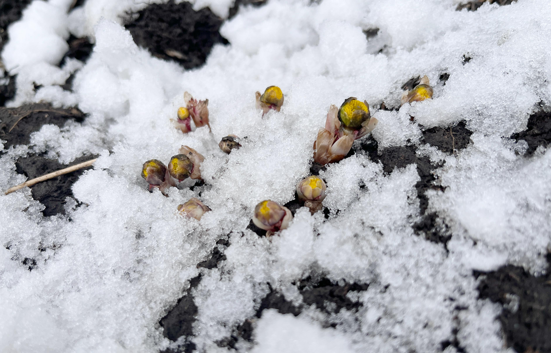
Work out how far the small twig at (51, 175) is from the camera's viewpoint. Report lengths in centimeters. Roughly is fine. 20
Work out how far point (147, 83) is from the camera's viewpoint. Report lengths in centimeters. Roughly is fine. 24
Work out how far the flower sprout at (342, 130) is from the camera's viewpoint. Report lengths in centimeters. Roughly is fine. 17
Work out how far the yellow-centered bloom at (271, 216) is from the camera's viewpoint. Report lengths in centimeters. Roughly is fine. 15
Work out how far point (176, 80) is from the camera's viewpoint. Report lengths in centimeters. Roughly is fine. 25
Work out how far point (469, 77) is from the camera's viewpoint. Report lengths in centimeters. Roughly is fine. 18
